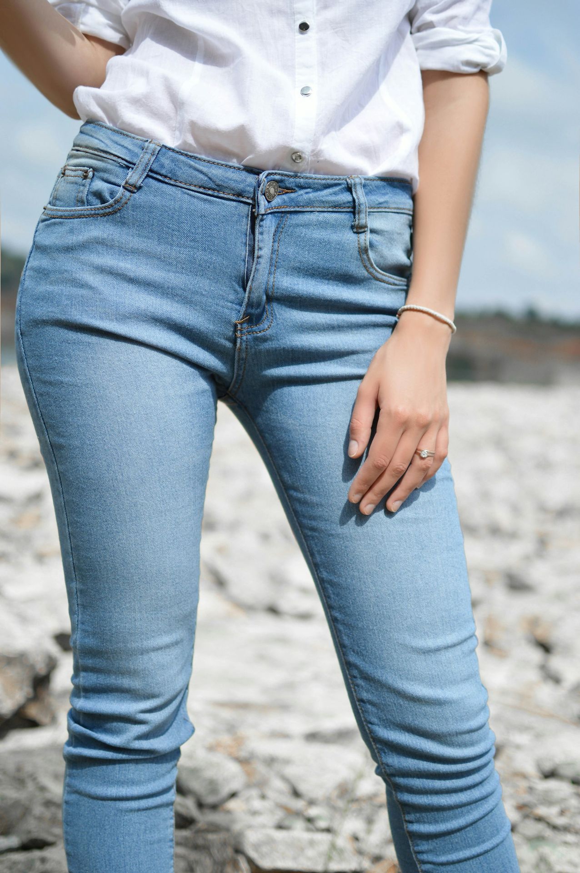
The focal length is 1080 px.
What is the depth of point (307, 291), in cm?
100.6
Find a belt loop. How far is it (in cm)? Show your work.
Location: (358, 203)
Opposite edges: (355, 175), (361, 232)
Size in the image = sqrt((361 - 355)^2 + (232 - 175)^2) = 57 px
Actual size ≈ 5.4 cm
Distance = focal length * actual size / size in the image = 1080 * 5.4 / 57 = 102.3 cm
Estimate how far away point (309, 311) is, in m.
1.016
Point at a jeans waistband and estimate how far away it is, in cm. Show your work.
Location: (247, 178)
Opposite edges: (72, 144), (410, 207)
Size in the image = sqrt((410 - 72)^2 + (207 - 144)^2) = 344 px
Actual size ≈ 32.1 cm
Distance = focal length * actual size / size in the image = 1080 * 32.1 / 344 = 100.8 cm
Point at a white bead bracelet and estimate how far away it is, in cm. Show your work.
Location: (430, 313)
Opposite edges: (401, 306), (456, 327)
Size in the image = sqrt((456 - 401)^2 + (327 - 306)^2) = 59 px
Actual size ≈ 5.7 cm
Distance = focal length * actual size / size in the image = 1080 * 5.7 / 59 = 104.3 cm
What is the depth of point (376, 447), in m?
1.007
